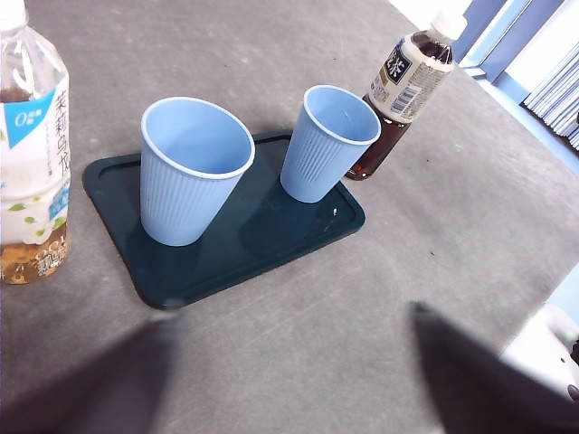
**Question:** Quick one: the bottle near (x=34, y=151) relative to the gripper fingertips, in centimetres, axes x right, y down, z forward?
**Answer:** (-12.5, -6.1, 7.2)

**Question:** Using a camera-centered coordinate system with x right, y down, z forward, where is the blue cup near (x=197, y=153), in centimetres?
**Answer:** (-8.4, -5.5, 35.0)

